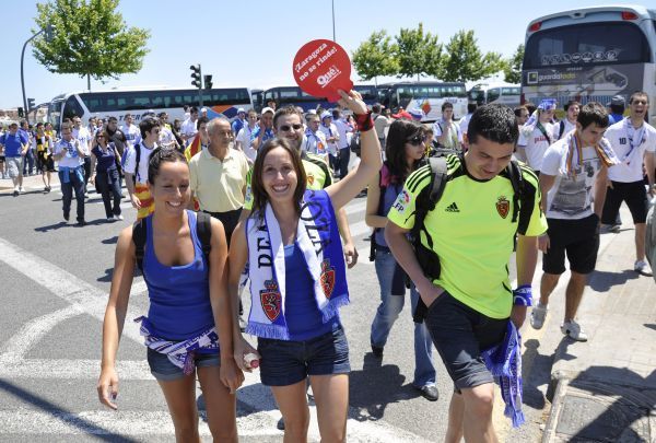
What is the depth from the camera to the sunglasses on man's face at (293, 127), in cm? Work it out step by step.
Edges: (279, 128), (302, 126)
Real size across the line of sight ≈ 18.1 cm
Apparent size = sqrt((302 - 279)^2 + (128 - 126)^2) = 23 px
Focal length ≈ 580 px
Depth = focal length * real size / apparent size = 580 * 18.1 / 23 = 456.4 cm
